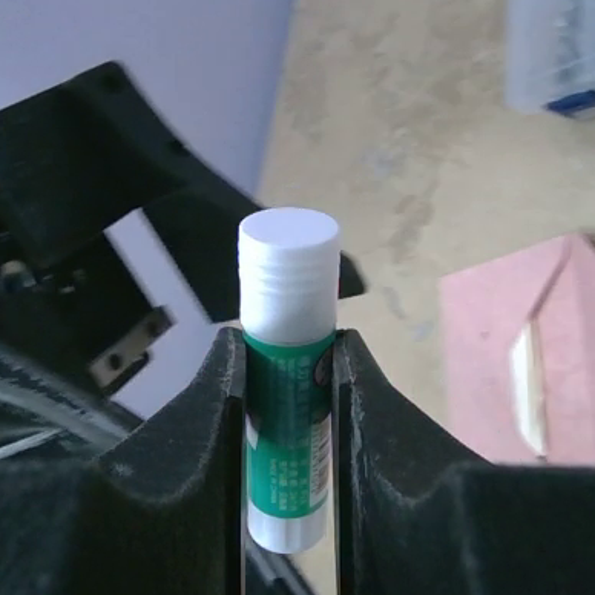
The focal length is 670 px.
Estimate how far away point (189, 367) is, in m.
0.807
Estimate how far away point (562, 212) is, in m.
0.373
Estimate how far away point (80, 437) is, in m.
0.154
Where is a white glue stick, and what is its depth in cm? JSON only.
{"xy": [290, 247], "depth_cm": 12.2}
